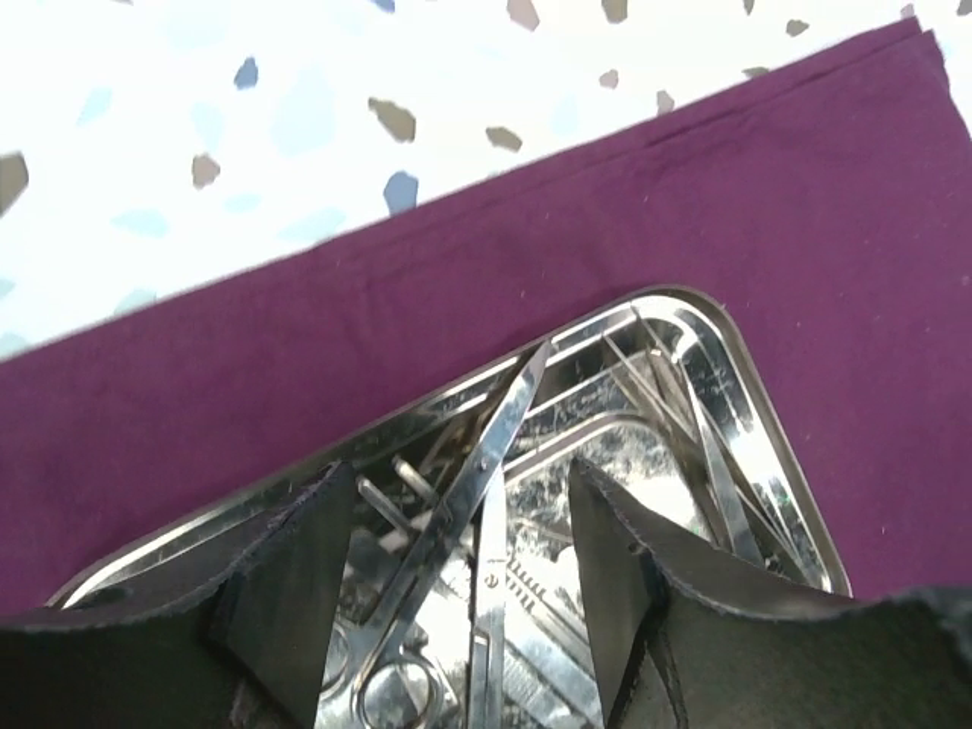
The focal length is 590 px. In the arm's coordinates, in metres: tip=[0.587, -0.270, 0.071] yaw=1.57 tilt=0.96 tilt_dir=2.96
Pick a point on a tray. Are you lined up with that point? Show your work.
Tray: at (760, 401)
Going straight down, the gripper lands at: (433, 457)
Offset right in the image ≈ 0.125 m
Offset up in the image ≈ 0.019 m
Image right, in the arm's axes = (cos(yaw), sin(yaw)) = (cos(1.57), sin(1.57)) = (0.001, 1.000)
Image up, in the arm's axes = (-sin(yaw), cos(yaw)) = (-1.000, 0.001)
Move = offset right × image right + offset up × image up = 0.125 × (0.001, 1.000) + 0.019 × (-1.000, 0.001) = (-0.019, 0.125) m
New position = tip + move = (0.587, -0.270) + (-0.019, 0.125) = (0.568, -0.145) m
Length of the move = √((-0.019)² + 0.125²) = 0.126 m
Lined up (within 0.02 m)? 0.126 ≥ 0.02, so no
